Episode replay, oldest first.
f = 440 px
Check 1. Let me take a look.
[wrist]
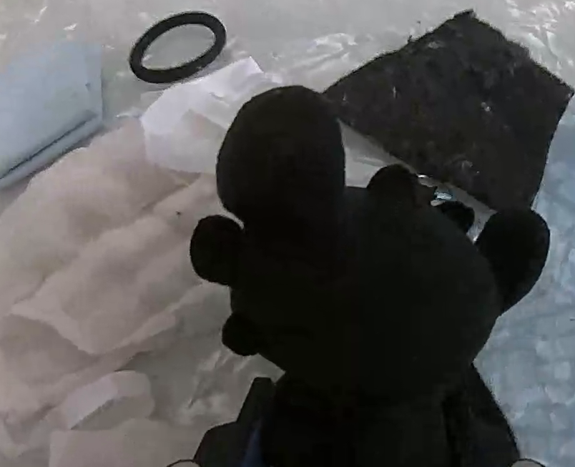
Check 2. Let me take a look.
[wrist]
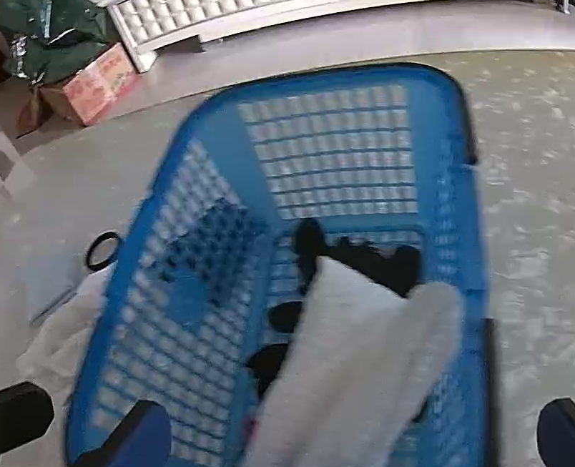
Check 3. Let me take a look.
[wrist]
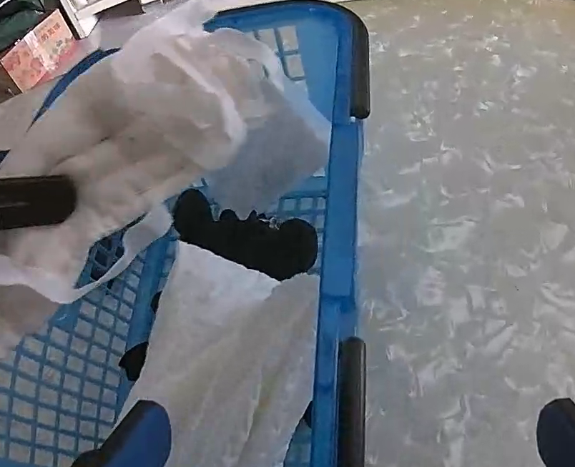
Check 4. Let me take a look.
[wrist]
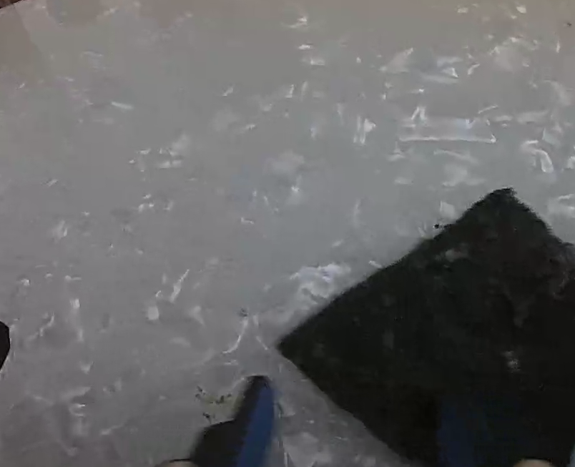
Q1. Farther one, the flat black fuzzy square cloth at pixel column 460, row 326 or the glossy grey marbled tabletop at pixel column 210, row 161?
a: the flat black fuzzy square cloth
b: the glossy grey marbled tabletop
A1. b

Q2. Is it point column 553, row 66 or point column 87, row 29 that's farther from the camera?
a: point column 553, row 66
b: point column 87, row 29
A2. b

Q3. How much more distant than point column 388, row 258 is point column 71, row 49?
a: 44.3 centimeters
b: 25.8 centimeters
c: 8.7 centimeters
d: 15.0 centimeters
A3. c

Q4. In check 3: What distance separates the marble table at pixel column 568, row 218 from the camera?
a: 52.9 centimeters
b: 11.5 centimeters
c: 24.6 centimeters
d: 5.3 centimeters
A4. c

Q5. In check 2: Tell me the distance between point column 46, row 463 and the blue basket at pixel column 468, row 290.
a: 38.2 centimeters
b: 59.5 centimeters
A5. a

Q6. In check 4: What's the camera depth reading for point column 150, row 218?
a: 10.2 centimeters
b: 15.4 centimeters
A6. b

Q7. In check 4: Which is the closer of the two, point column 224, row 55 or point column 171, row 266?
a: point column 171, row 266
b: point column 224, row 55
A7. a

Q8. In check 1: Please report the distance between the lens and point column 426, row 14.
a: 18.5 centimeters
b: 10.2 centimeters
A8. a

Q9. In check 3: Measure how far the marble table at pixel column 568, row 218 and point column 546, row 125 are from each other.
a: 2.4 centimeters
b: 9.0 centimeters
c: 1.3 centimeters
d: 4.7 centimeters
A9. b

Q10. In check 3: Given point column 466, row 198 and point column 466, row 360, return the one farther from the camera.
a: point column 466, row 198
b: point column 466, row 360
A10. a

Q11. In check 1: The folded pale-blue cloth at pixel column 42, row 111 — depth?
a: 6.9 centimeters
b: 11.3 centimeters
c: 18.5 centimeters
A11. c

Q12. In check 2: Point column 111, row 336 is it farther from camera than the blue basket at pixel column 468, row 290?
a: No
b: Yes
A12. b

